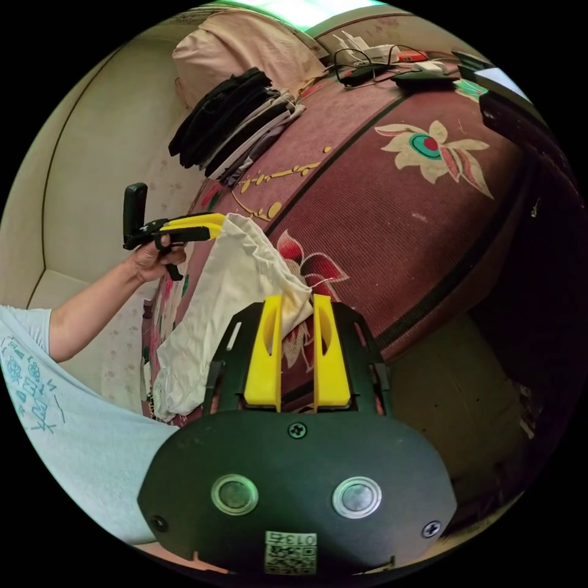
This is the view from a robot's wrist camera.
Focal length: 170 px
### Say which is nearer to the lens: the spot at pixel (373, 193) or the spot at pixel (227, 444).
The spot at pixel (227, 444)

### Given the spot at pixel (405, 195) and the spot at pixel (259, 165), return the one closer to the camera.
The spot at pixel (405, 195)

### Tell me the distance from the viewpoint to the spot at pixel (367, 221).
20.9 centimetres

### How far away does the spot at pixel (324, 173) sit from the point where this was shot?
27.5 centimetres

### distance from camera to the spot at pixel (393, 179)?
18.9 centimetres

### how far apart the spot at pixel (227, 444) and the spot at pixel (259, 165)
73.8 centimetres

